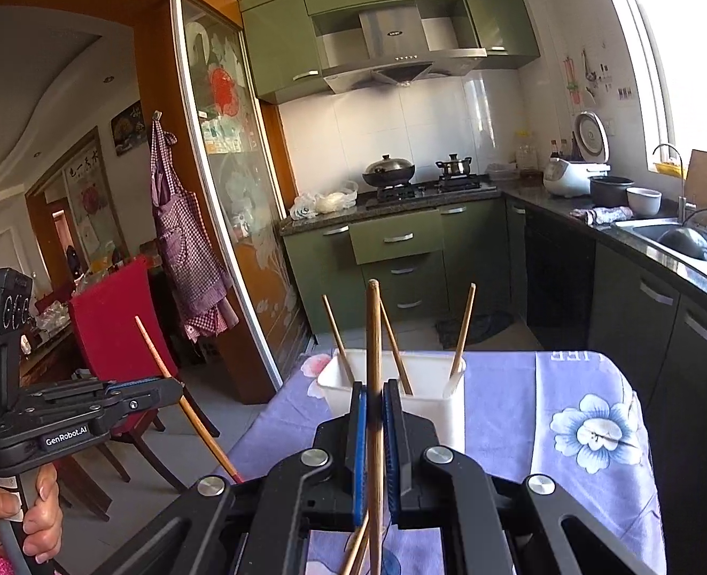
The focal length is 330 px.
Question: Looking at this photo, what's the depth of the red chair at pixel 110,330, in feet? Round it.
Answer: The camera is 3 ft from the red chair at pixel 110,330.

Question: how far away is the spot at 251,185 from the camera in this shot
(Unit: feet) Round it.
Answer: 5 ft or so.

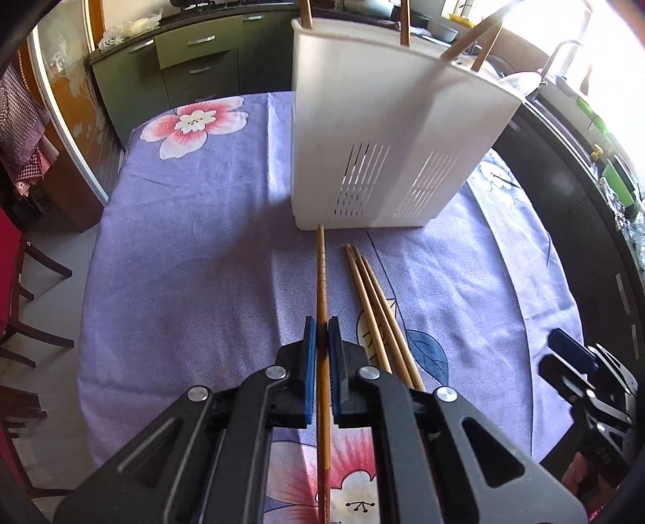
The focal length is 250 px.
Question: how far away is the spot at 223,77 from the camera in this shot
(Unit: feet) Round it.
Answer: 4 ft or so.

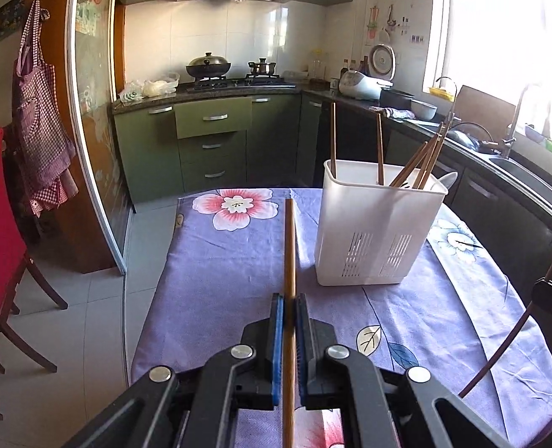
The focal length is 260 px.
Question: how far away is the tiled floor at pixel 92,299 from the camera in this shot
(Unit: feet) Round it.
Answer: 4 ft or so.

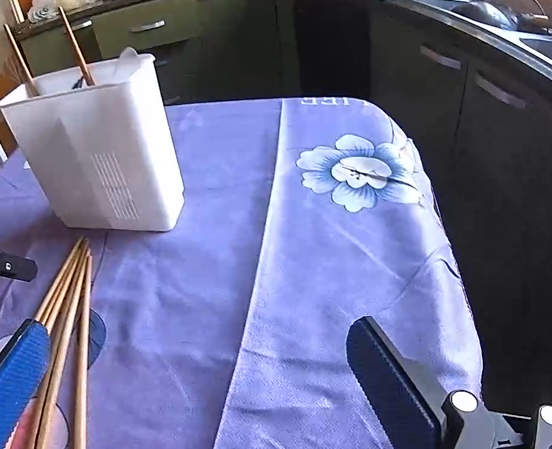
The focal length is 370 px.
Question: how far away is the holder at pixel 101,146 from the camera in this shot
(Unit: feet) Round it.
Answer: 1 ft or so.

